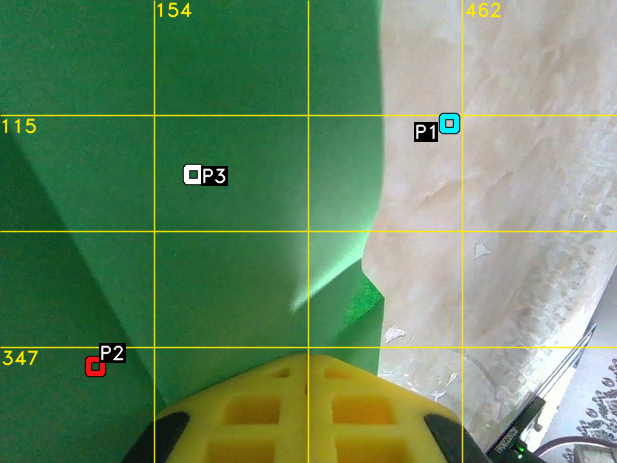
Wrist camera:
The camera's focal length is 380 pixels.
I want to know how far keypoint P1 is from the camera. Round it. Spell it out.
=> Ten centimetres
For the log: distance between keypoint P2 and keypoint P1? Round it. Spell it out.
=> Nine centimetres
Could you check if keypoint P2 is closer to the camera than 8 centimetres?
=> Yes
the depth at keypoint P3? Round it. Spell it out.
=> Six centimetres
